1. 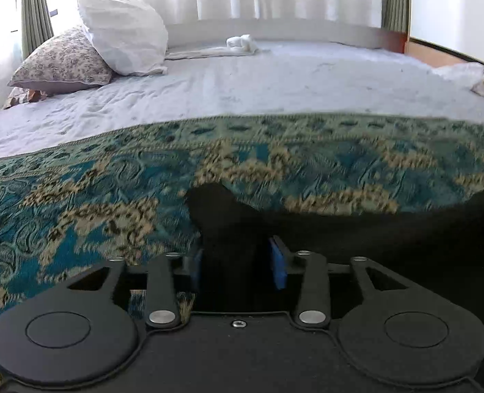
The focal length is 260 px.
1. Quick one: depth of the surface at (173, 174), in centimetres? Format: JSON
{"answer_cm": 26.9}
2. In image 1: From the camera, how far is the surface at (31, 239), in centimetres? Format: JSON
{"answer_cm": 19.1}
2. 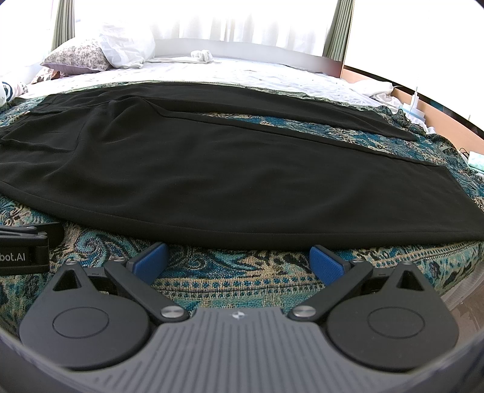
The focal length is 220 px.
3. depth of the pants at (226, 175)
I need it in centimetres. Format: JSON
{"answer_cm": 21.1}
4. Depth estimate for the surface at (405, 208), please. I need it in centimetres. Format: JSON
{"answer_cm": 20.5}
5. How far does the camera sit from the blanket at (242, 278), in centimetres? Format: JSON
{"answer_cm": 12.9}
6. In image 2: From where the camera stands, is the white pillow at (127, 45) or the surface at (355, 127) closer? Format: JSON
{"answer": "surface at (355, 127)"}
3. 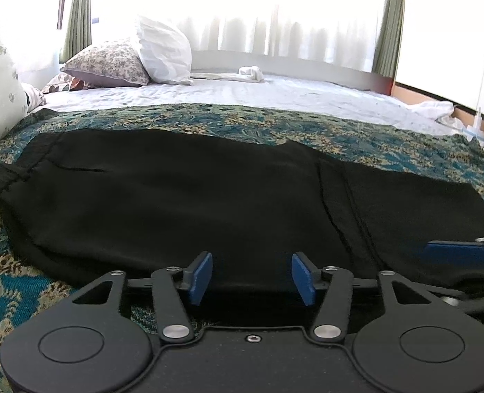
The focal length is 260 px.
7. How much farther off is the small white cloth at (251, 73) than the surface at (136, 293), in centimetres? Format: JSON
{"answer_cm": 110.9}
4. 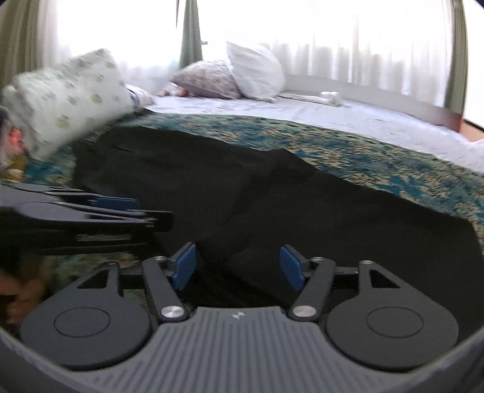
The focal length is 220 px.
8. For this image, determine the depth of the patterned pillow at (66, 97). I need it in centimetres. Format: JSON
{"answer_cm": 48.3}
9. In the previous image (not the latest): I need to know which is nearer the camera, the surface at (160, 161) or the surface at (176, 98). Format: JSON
{"answer": "surface at (160, 161)"}
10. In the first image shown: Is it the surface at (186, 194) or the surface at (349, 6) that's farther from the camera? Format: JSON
{"answer": "surface at (349, 6)"}
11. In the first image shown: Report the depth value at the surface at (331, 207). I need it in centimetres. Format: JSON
{"answer_cm": 22.4}
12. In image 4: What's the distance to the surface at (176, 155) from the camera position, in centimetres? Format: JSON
{"answer_cm": 32.5}
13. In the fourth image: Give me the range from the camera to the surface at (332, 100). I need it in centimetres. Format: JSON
{"answer_cm": 112.2}
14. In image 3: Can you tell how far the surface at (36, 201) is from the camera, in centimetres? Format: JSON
{"answer_cm": 18.2}
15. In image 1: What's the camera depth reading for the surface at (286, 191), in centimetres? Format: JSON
{"answer_cm": 24.4}
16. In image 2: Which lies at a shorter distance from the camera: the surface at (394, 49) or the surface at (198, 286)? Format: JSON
{"answer": "surface at (198, 286)"}
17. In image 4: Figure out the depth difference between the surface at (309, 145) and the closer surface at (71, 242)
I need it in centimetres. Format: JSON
{"answer_cm": 36.4}
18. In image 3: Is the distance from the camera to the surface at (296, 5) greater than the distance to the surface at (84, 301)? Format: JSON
{"answer": true}
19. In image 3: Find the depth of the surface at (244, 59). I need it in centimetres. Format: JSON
{"answer_cm": 152.4}
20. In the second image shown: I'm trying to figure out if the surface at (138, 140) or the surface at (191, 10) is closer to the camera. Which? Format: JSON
{"answer": "surface at (138, 140)"}
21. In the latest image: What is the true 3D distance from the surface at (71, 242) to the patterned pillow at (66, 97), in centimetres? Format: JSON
{"answer_cm": 64.6}
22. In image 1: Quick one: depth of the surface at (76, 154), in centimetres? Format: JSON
{"answer_cm": 31.9}
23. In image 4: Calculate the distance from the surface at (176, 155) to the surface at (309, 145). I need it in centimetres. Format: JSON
{"answer_cm": 28.7}
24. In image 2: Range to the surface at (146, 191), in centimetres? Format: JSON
{"answer_cm": 17.5}
